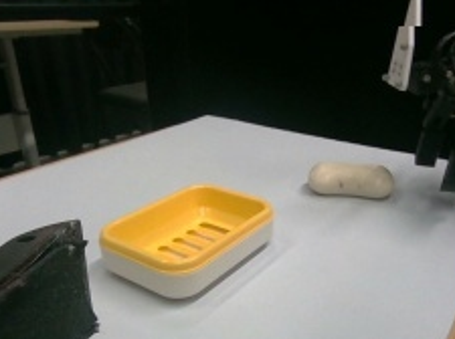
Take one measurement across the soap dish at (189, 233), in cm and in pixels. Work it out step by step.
Real span ≈ 13.7 cm
Edge pixels: (117, 275), (268, 206)
Span in pixels = √((268 - 117)² + (275 - 206)²) = 166 px
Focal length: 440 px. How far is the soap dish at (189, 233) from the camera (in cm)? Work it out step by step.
Distance = focal length × real span / span in pixels = 440 × 13.7 / 166 = 36.3 cm
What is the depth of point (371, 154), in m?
0.630
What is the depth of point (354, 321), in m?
0.302
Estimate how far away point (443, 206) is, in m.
0.474
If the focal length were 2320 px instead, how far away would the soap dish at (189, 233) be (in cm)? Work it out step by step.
Distance = focal length × real span / span in pixels = 2320 × 13.7 / 166 = 191.5 cm
